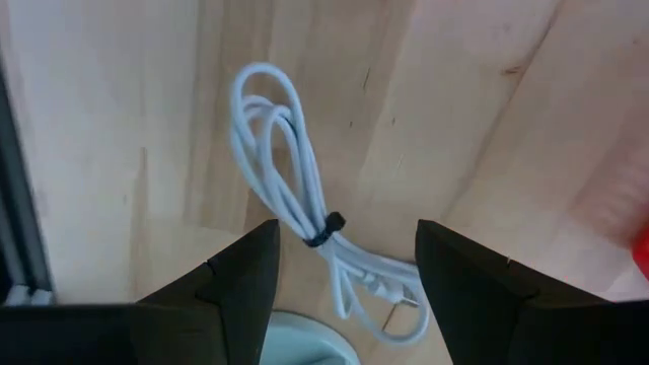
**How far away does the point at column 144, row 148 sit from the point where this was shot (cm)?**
14.9 centimeters

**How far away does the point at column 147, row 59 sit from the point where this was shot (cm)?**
12.7 centimeters

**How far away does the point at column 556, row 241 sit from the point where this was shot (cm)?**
16.1 centimeters

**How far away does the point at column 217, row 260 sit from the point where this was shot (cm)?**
7.6 centimeters

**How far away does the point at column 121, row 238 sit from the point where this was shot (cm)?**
17.9 centimeters

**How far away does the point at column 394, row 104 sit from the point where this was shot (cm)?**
13.1 centimeters

